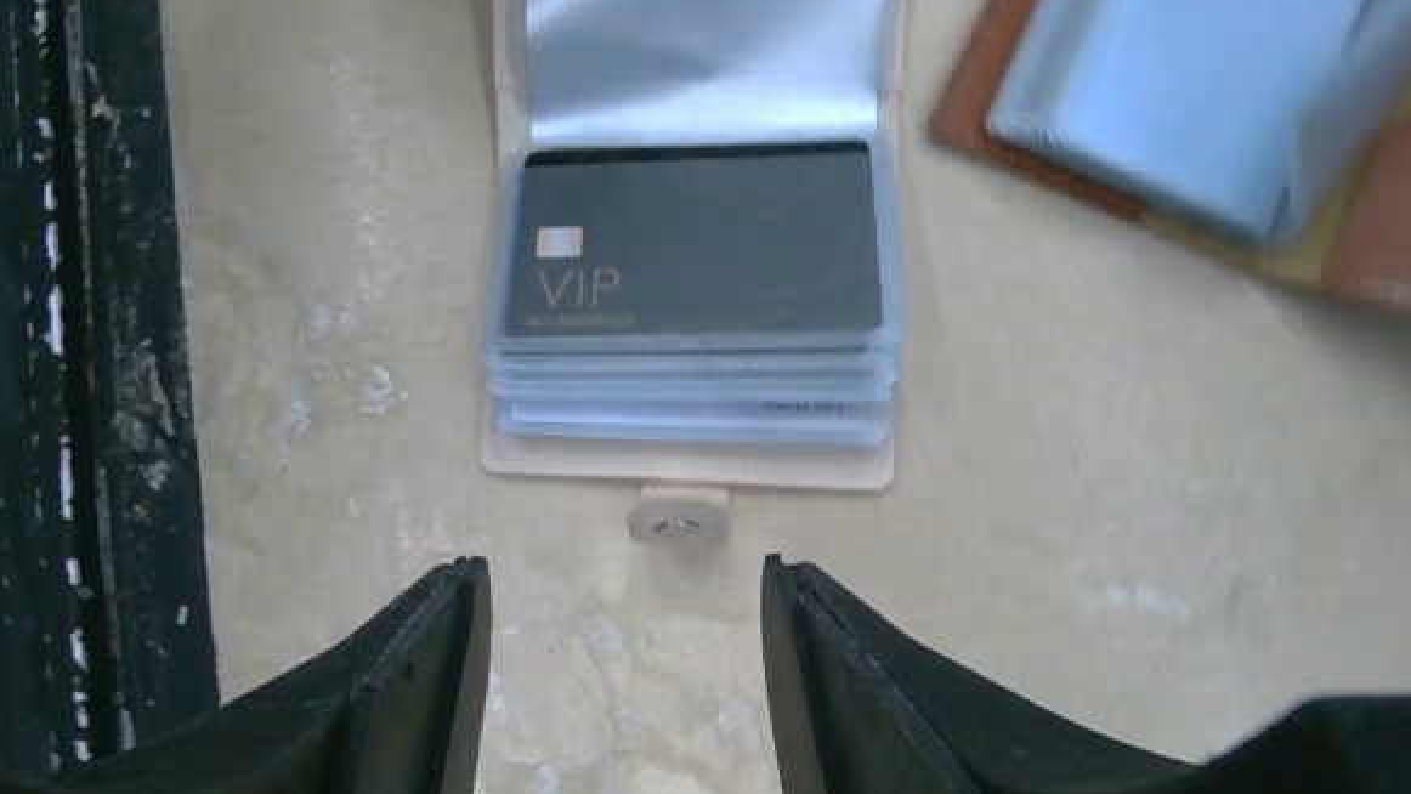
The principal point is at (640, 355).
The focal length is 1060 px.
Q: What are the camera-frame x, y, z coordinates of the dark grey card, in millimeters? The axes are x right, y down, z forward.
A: [9, -28, 254]
